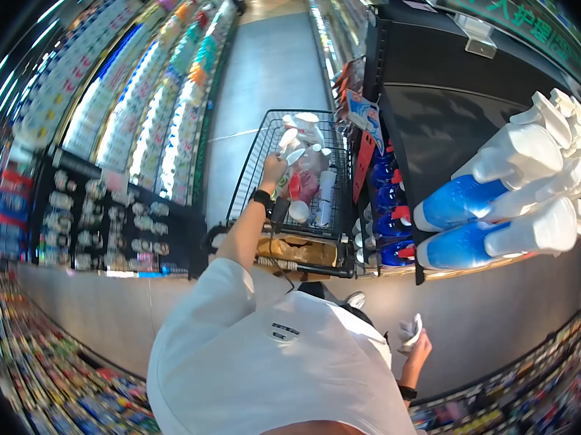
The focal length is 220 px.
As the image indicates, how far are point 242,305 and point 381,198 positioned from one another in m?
0.480

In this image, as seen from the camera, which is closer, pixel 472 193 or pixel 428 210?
pixel 472 193

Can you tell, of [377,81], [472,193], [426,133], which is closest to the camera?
[472,193]

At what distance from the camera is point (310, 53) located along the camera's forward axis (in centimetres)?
176.8

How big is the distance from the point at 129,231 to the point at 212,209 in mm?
831

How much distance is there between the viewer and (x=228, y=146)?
189.6 centimetres

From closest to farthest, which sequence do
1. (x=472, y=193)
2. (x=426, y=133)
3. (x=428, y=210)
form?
(x=472, y=193) < (x=428, y=210) < (x=426, y=133)

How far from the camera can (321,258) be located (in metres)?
0.944

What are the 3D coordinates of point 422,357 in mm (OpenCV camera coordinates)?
(341, 364, 421)

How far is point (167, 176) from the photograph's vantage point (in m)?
1.409

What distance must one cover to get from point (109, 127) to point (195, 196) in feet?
3.014

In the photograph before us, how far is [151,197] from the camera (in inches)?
49.53

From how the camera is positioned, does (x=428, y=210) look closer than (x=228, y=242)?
Yes

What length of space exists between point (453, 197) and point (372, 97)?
0.360 m

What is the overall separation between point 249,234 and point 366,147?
44.5cm

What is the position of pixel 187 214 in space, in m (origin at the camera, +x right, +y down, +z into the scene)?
(-0.785, -0.023, 1.578)

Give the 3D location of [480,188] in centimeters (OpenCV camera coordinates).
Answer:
(19.5, -3.2, 16.8)

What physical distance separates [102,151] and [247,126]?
4.168ft

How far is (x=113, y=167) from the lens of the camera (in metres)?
0.933

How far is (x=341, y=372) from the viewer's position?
8.58 inches

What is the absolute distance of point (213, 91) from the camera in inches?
77.94

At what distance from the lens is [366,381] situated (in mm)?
213
